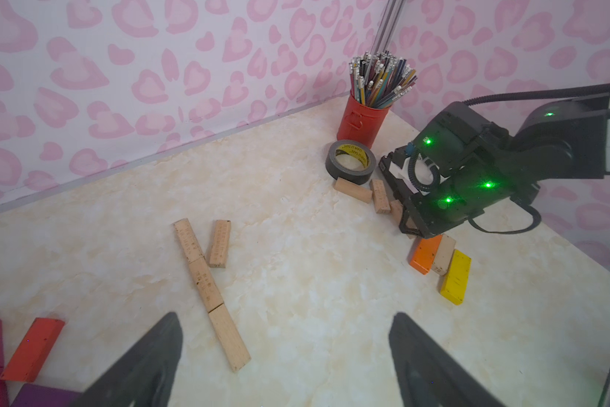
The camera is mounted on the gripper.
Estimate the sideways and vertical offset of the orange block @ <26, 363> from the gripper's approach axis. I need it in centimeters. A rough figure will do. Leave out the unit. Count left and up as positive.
30, -21
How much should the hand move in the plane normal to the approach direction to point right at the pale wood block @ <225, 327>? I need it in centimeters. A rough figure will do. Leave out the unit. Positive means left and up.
8, -22
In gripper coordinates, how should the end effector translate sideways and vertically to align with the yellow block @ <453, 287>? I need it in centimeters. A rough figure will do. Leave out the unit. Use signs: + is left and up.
-27, -23
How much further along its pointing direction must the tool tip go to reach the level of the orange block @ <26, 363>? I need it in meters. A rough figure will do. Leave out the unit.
0.10
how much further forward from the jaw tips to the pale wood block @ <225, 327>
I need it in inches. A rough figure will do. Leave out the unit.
6
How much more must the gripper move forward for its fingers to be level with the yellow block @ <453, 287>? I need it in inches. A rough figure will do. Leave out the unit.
9
